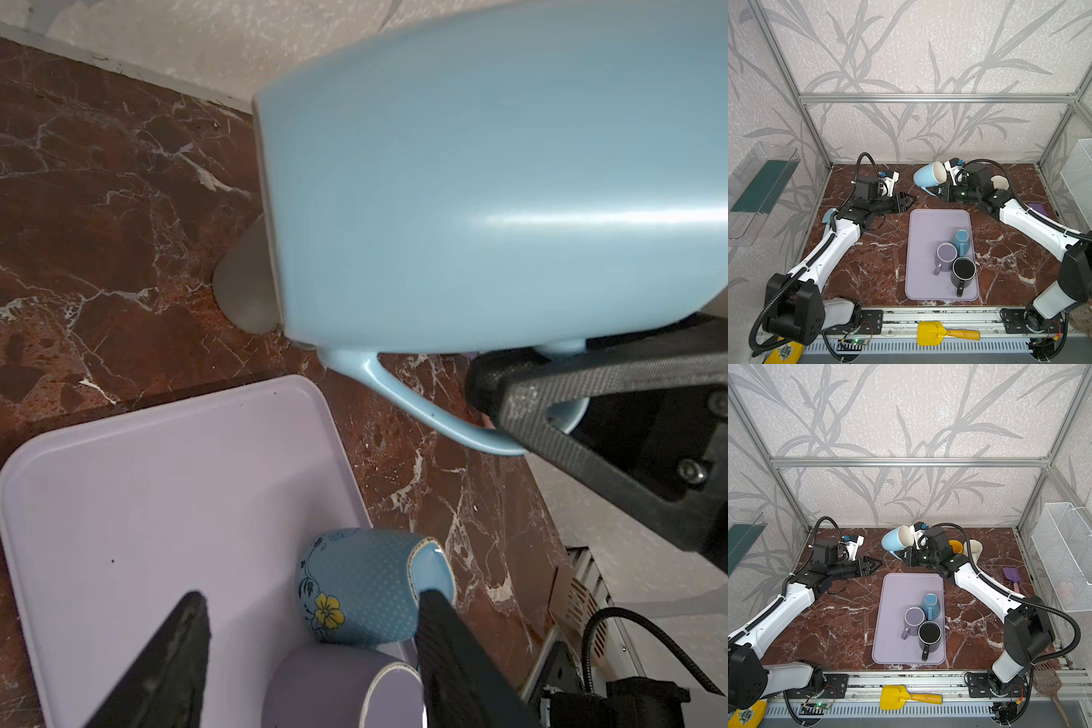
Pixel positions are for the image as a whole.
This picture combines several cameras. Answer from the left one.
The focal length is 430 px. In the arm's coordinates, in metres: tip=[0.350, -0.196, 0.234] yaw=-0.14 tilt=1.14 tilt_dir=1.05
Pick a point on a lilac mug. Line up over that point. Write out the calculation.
Lilac mug: at (334, 708)
Spot straight below the gripper: (61, 636)
Offset right in the image ≈ 0.146 m
Offset up in the image ≈ -0.036 m
Image right, in the arm's axes = (cos(yaw), sin(yaw)) = (cos(-0.14), sin(-0.14)) = (0.990, -0.140)
Image up, in the arm's axes = (-sin(yaw), cos(yaw)) = (0.140, 0.990)
Move = offset right × image right + offset up × image up = 0.146 × (0.990, -0.140) + (-0.036) × (0.140, 0.990) = (0.140, -0.056) m
New position = tip + move = (0.350, -0.196) + (0.140, -0.056) = (0.490, -0.252) m
Length of the move = √(0.140² + (-0.056)²) = 0.151 m
Lined up before the move (within 0.02 m)? 0.151 ≥ 0.02, so no
